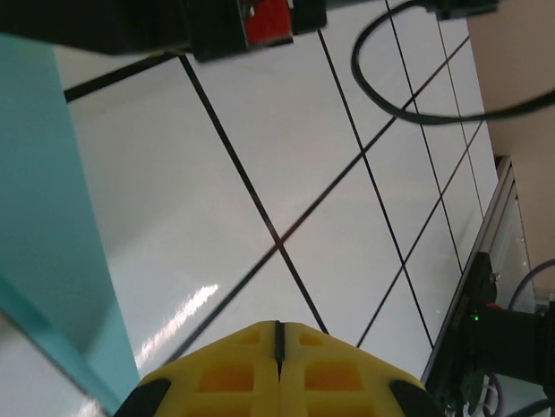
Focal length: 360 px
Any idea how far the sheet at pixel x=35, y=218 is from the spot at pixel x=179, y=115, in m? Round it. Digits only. 0.06
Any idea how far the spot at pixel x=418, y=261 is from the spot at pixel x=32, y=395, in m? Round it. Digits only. 0.28
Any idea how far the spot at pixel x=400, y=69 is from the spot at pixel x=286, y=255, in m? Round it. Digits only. 0.19
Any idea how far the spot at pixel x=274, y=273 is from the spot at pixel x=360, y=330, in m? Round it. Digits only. 0.09
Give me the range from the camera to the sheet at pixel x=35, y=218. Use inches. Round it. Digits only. 4
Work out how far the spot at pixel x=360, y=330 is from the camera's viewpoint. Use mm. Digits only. 236
